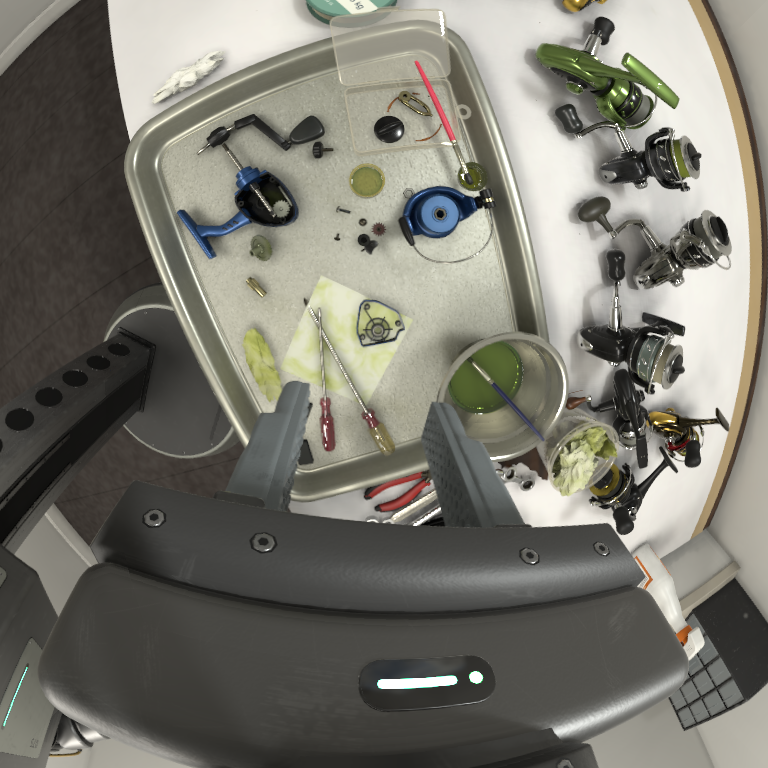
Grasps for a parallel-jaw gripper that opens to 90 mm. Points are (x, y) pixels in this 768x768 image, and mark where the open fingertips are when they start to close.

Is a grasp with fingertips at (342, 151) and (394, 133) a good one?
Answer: No

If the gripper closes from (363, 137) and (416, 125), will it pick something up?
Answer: Yes

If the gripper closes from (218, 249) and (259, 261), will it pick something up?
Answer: No

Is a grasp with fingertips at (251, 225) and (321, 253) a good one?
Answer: No

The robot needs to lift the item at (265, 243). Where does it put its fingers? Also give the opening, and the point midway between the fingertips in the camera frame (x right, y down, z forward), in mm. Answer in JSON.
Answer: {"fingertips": [[243, 258], [283, 237]], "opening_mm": 41, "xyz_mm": [-107, -120, 285]}

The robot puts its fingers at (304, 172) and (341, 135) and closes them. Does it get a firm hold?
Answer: Yes

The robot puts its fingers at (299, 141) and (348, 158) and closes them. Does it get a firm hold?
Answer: No

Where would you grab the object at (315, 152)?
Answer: [[302, 160], [342, 143]]

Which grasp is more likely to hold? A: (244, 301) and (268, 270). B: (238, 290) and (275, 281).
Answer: A

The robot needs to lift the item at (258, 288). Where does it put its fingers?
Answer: [[247, 299], [267, 273]]

